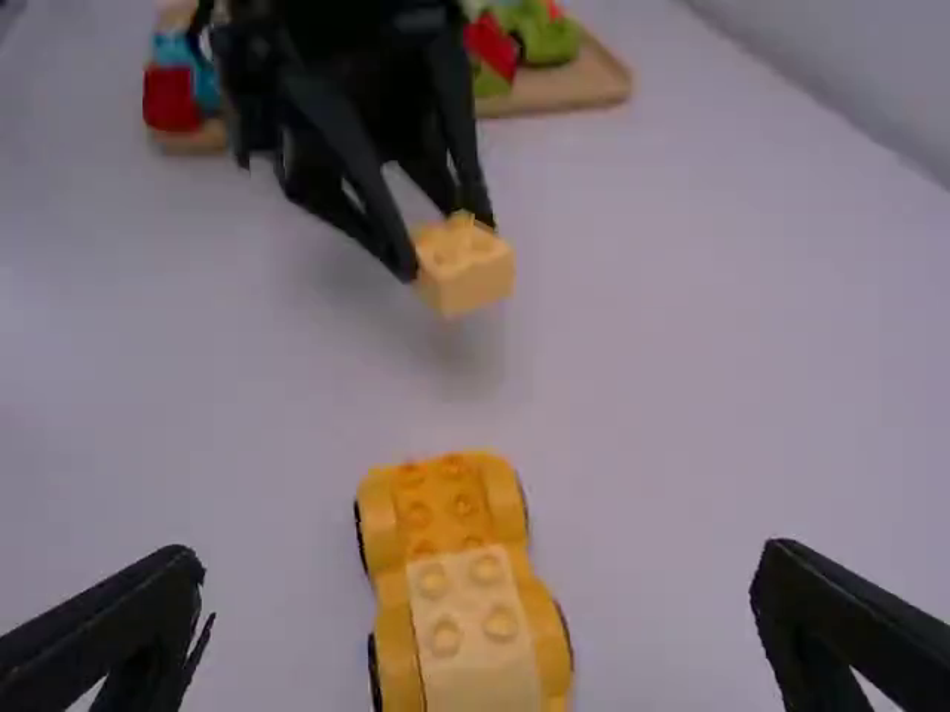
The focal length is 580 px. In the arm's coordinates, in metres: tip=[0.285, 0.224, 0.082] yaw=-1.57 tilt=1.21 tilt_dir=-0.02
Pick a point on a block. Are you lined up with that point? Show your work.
Block: at (466, 263)
Spot straight below the gripper: (468, 701)
Error right in the picture ≈ -0.003 m
Error up in the picture ≈ 0.126 m
Picture right, in the arm's axes = (cos(yaw), sin(yaw)) = (cos(-1.57), sin(-1.57)) = (0.001, -1.000)
Picture up, in the arm's axes = (-sin(yaw), cos(yaw)) = (1.000, 0.001)
Move = error right · picture right + error up · picture up = -0.003 · (0.001, -1.000) + 0.126 · (1.000, 0.001) = (0.126, 0.003) m
Goal = tip + move = (0.285, 0.224) + (0.126, 0.003) = (0.411, 0.227) m
Distance to move = √(0.126² + 0.003²) = 0.126 m
Lined up (within 0.02 m)? 0.126 ≥ 0.02, so no
